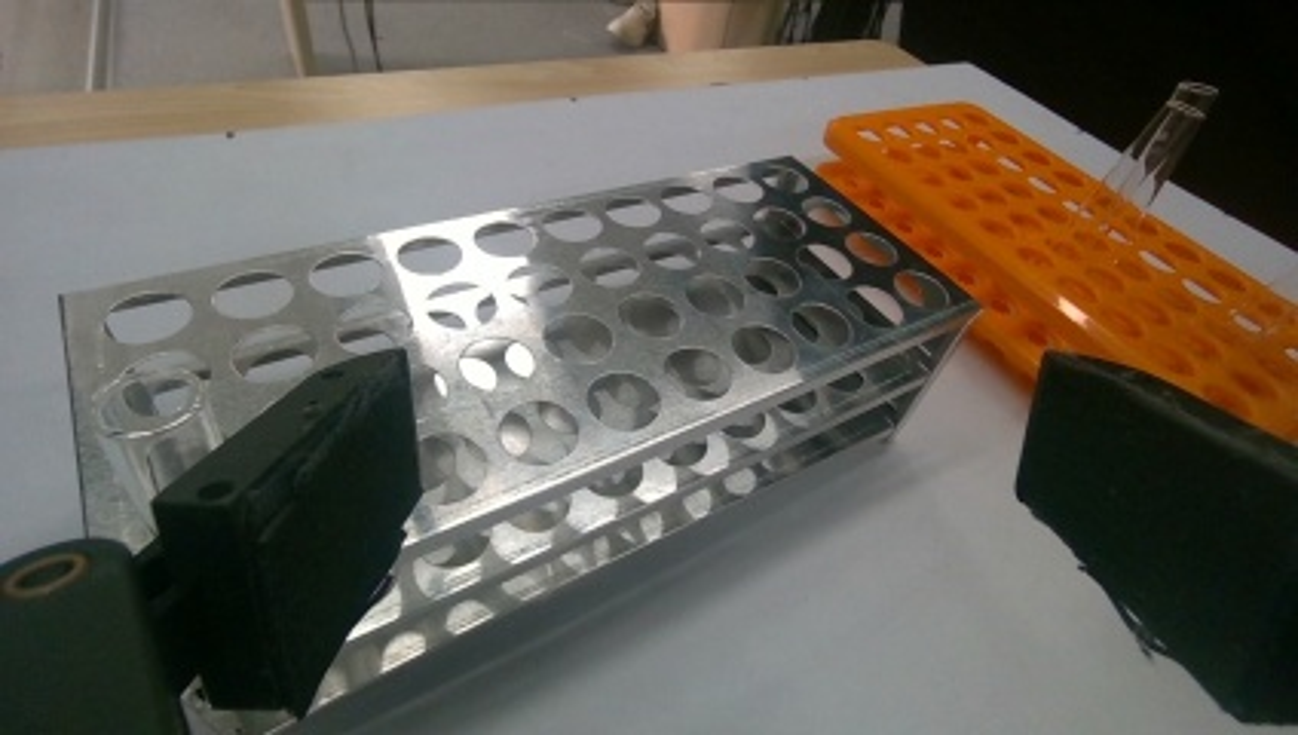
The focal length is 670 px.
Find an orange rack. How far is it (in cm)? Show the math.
Position in the image: (1042, 231)
Edge pixels: (1009, 368), (1114, 199)
Size in the image = √((1114 − 1009)² + (368 − 199)²) = 199 px
Actual size ≈ 9.3 cm
Depth = focal length × actual size ÷ size in the image = 670 × 9.3 ÷ 199 = 31.3 cm
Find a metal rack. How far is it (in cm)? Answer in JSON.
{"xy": [613, 353], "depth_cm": 17.8}
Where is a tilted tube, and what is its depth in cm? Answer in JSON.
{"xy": [1155, 139], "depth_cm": 27.0}
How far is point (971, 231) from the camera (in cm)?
30.2
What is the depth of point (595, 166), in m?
0.380
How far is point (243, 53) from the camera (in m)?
1.836
